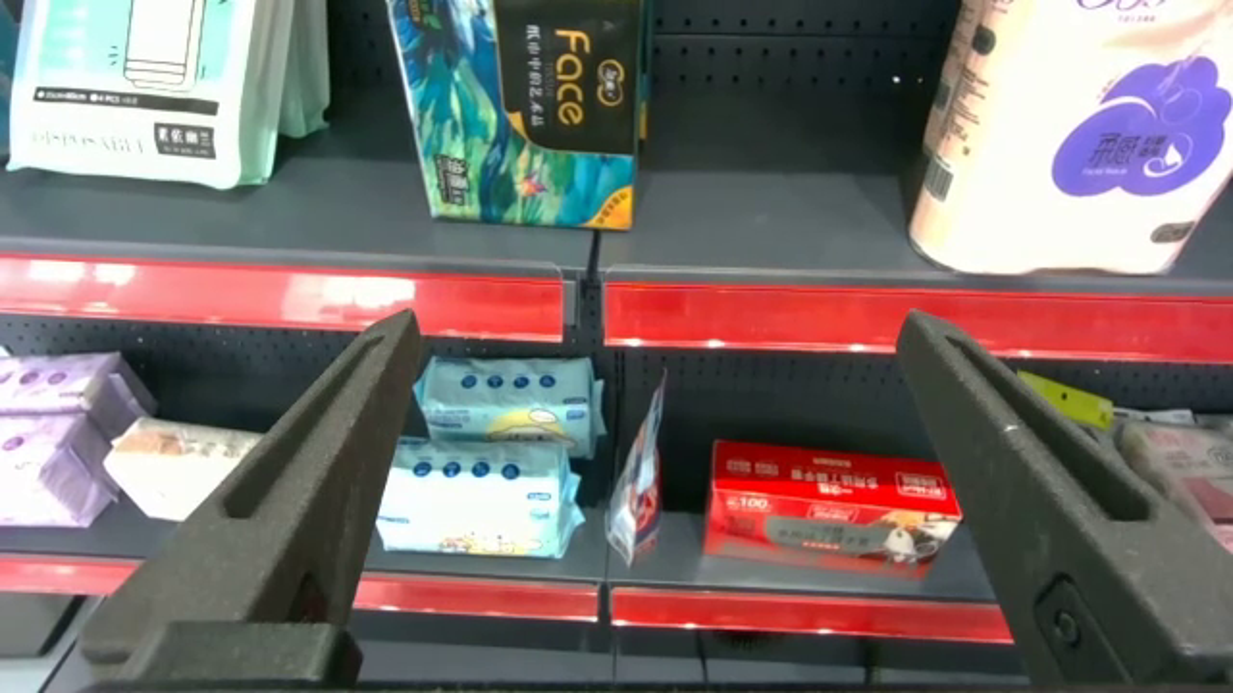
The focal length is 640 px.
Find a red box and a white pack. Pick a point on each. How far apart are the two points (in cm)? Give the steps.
Red box: pixel (839, 511), depth ≈ 62.5 cm
White pack: pixel (1081, 135), depth ≈ 33.3 cm
Gap in the image plane ≈ 26.8 cm
Depth gap = 62.5 - 33.3 = 29.2 cm
Straight-line distance = sqrt(gap in the image plane^2 + depth gap^2) = sqrt(26.8^2 + 29.2^2) = 39.6 cm
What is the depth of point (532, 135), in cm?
38.7
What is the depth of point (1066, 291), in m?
0.383
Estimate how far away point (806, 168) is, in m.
0.499
